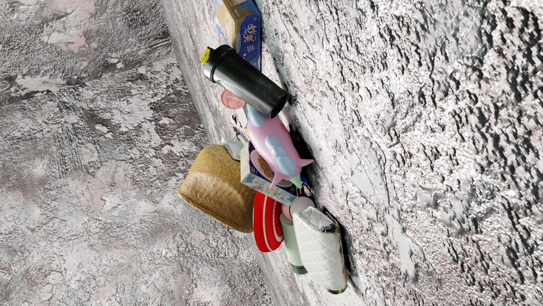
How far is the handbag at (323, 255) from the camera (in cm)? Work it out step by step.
Edge pixels: (312, 207), (329, 292)
Actual span across the view: about 20.8 cm
Span in the image = sqrt((329 - 312)^2 + (292 - 207)^2) = 87 px
Focal length: about 390 px
Depth = focal length * actual span / span in the image = 390 * 20.8 / 87 = 93.2 cm
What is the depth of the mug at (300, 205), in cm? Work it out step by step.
Edge pixels: (283, 216), (311, 198)
Actual span across the view: about 8.6 cm
Span in the image = sqrt((311 - 283)^2 + (216 - 198)^2) = 33 px
Depth = focal length * actual span / span in the image = 390 * 8.6 / 33 = 101.6 cm
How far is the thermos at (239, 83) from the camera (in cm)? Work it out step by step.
Edge pixels: (204, 50), (280, 111)
Actual span across the view: about 22.8 cm
Span in the image = sqrt((280 - 204)^2 + (111 - 50)^2) = 97 px
Depth = focal length * actual span / span in the image = 390 * 22.8 / 97 = 91.7 cm
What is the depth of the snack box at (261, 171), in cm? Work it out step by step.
Edge pixels: (240, 151), (292, 202)
Actual span across the view: about 18.6 cm
Span in the image = sqrt((292 - 240)^2 + (202 - 151)^2) = 73 px
Depth = focal length * actual span / span in the image = 390 * 18.6 / 73 = 99.4 cm
